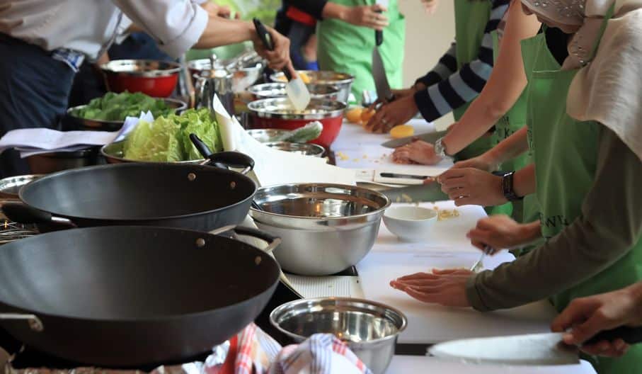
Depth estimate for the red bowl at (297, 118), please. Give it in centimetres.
269.6 cm
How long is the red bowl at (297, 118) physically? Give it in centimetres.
22.3 cm
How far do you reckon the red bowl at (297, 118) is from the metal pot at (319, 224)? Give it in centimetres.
86.5 cm
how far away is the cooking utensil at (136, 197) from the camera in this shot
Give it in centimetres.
174.7 cm
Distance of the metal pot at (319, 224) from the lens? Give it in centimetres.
186.2 cm
